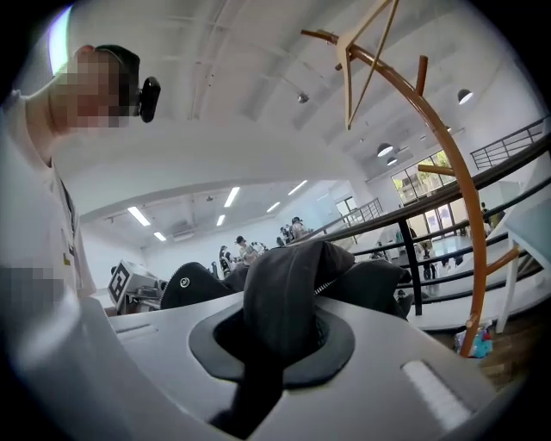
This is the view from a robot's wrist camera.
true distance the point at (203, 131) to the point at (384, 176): 692 centimeters
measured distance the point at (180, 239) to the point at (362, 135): 862 centimeters
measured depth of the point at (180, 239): 515 centimeters
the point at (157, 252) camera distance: 445 centimeters
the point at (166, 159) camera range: 130 centimeters
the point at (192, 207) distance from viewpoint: 436 centimeters
